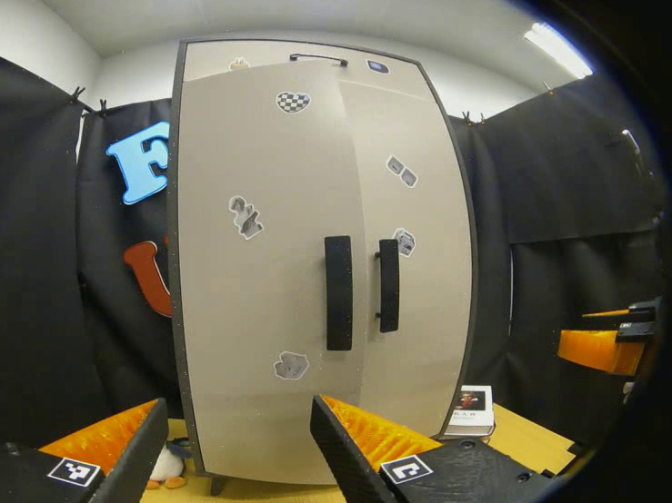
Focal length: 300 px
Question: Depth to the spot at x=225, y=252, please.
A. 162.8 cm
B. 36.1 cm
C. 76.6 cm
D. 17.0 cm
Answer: B

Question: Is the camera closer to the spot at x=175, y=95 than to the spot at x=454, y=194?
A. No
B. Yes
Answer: B

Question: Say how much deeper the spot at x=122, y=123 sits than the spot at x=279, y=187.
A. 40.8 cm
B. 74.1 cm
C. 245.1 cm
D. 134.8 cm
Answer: A

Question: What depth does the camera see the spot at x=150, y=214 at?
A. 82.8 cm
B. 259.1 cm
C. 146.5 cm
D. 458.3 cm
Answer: A

